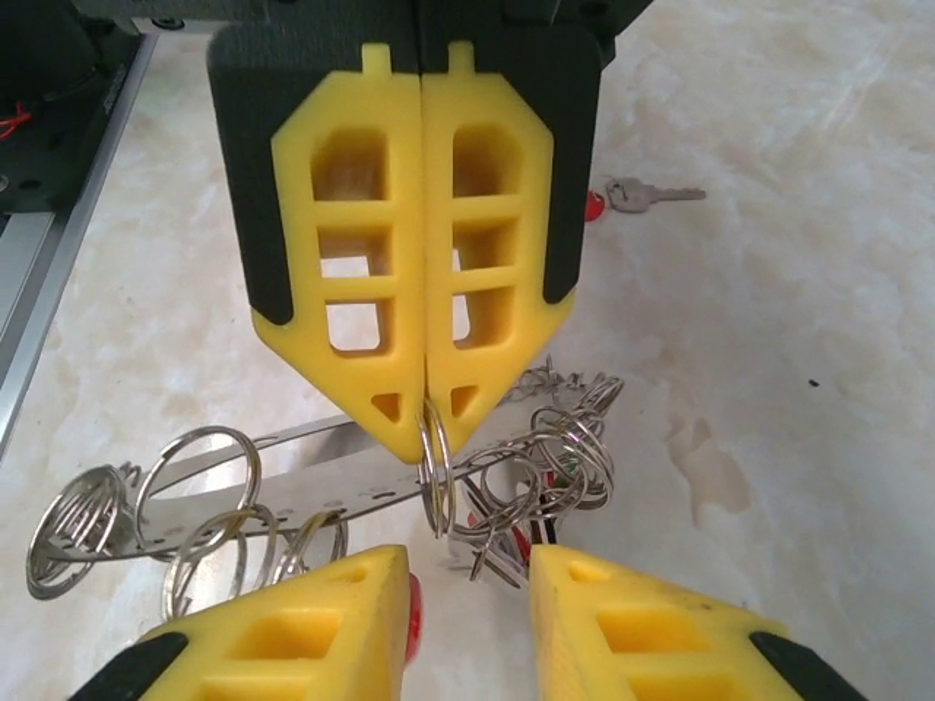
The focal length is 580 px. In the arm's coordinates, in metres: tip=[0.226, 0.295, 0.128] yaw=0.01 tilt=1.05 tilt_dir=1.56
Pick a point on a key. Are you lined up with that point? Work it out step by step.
Key: at (656, 193)
Where the gripper would land, going straight down: (459, 661)
Offset right in the image ≈ 0.106 m
Offset up in the image ≈ 0.223 m
Image right, in the arm's axes = (cos(yaw), sin(yaw)) = (cos(0.01), sin(0.01)) = (1.000, 0.010)
Image up, in the arm's axes = (-sin(yaw), cos(yaw)) = (-0.010, 1.000)
Move = offset right · image right + offset up · image up = 0.106 · (1.000, 0.010) + 0.223 · (-0.010, 1.000) = (0.104, 0.224) m
Target = tip + move = (0.226, 0.295) + (0.104, 0.224) = (0.330, 0.519) m
Distance to move = √(0.104² + 0.224²) = 0.247 m
Lined up (within 0.02 m)? 0.247 ≥ 0.02, so no
